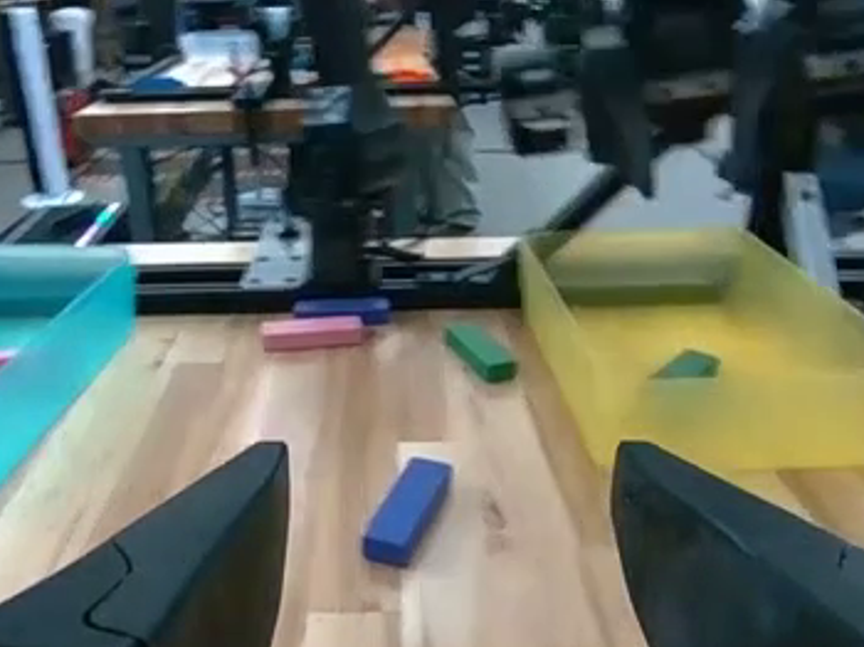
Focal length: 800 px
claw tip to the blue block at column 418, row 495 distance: 32.5 cm
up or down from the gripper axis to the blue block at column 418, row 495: down
